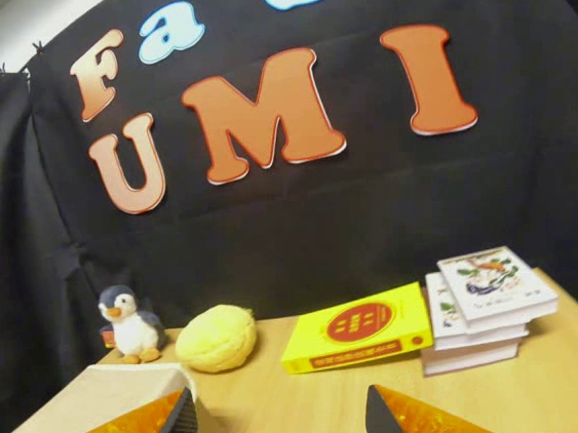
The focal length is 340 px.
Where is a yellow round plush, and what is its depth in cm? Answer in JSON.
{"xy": [219, 336], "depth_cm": 60.2}
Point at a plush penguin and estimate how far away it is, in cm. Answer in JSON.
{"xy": [137, 327], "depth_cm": 73.8}
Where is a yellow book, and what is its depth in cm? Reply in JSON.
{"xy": [374, 327], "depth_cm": 53.0}
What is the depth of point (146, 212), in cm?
96.8
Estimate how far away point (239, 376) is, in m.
0.598
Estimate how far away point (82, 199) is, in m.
1.050
